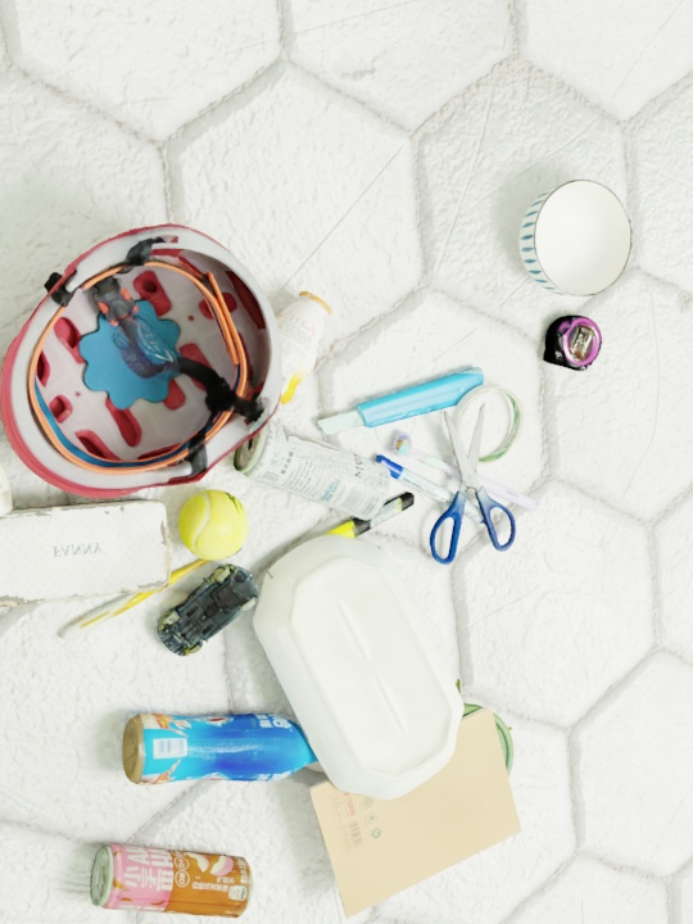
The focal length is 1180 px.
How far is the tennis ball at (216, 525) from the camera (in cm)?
109.1
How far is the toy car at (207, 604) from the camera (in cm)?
111.5
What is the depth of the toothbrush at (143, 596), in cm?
110.0
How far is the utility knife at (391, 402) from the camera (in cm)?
117.6
